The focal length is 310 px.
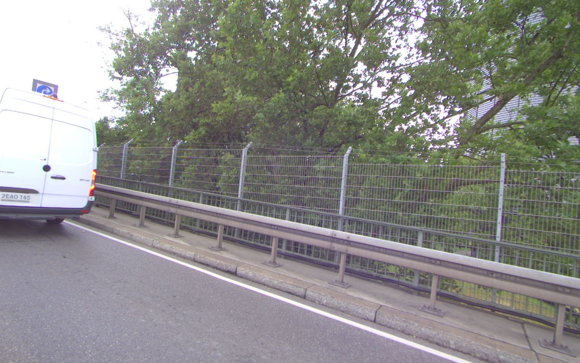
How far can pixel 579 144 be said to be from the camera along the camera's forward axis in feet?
18.6

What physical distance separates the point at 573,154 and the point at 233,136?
626 inches

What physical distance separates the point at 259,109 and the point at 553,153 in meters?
6.74

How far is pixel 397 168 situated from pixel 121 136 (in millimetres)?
14537

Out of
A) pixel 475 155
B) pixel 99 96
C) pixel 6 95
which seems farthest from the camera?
pixel 99 96

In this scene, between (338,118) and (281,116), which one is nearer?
(338,118)

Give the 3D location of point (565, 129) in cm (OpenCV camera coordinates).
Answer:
(549, -99, 624)

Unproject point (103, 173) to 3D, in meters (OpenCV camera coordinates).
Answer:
(-3.94, -0.16, 6.67)

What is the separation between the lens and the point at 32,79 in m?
13.8

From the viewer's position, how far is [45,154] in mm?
5677

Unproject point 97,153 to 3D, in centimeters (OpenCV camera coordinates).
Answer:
(-394, -56, 650)

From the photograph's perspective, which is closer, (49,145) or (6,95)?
(6,95)

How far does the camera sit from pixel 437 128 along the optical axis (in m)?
7.40

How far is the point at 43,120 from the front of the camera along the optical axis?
5681 millimetres

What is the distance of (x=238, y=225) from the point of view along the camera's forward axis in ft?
19.4

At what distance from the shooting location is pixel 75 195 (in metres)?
6.14

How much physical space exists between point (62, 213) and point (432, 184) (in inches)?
279

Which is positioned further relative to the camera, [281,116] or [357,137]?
[357,137]

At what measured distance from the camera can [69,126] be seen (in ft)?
19.8

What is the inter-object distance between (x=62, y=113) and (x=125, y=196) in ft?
8.55

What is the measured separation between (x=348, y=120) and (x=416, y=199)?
2.31m

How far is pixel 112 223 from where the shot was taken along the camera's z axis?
25.1ft

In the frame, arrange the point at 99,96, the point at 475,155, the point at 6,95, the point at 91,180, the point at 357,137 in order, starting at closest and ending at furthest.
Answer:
the point at 6,95, the point at 91,180, the point at 475,155, the point at 357,137, the point at 99,96
